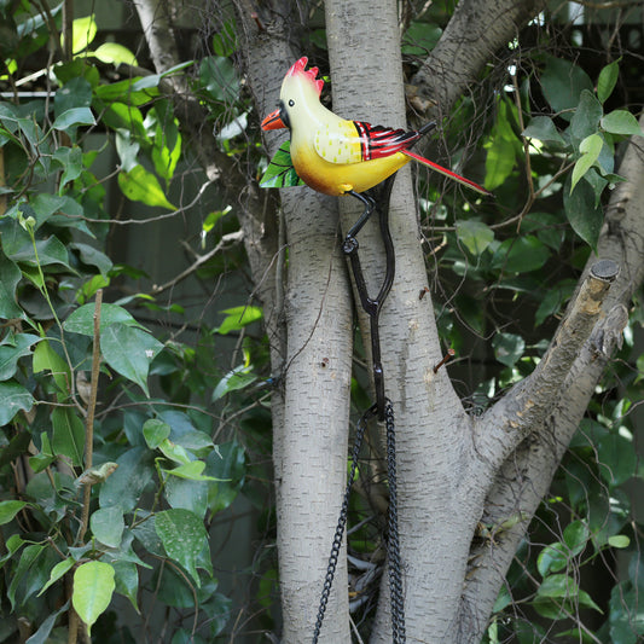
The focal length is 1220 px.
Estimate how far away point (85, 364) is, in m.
1.026
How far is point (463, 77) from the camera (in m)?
1.110
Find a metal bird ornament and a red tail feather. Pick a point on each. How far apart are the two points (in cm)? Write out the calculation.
Metal bird ornament: at (336, 144), depth ≈ 93.1 cm
Red tail feather: at (446, 172), depth ≈ 93.9 cm
Gap across the image ≈ 8.7 cm
Depth gap = 93.9 - 93.1 = 0.8 cm
Distance = sqrt(gap across the image^2 + depth gap^2) = sqrt(8.7^2 + 0.8^2) = 8.7 cm
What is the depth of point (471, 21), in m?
1.104
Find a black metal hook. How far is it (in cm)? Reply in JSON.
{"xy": [386, 284], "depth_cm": 99.2}
